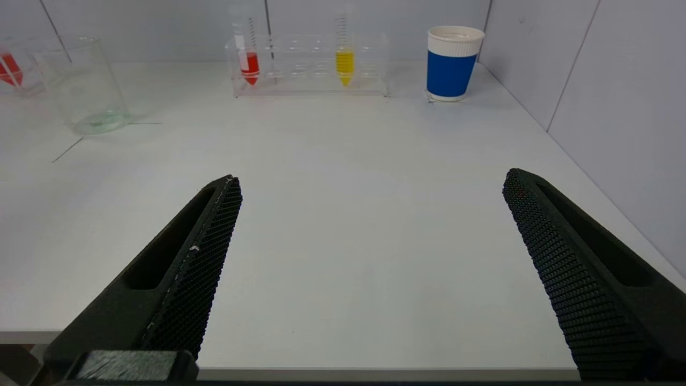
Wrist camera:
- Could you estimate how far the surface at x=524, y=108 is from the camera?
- Around 501mm.
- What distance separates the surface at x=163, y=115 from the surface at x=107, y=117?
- Looks like 66mm.
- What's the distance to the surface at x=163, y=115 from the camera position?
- The depth is 487mm.
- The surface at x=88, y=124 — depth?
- The depth is 440mm.
